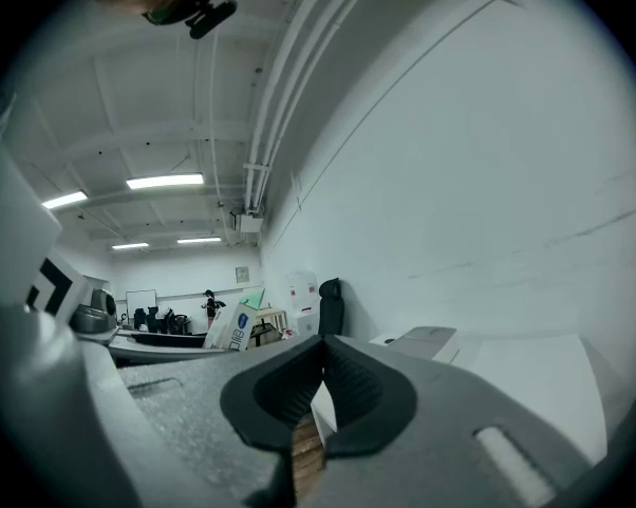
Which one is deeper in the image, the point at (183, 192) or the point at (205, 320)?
The point at (205, 320).

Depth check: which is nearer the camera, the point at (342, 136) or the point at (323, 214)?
The point at (342, 136) is nearer the lens.

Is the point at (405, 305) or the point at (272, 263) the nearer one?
It looks like the point at (405, 305) is nearer.

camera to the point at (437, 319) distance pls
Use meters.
Its depth is about 0.61 m.

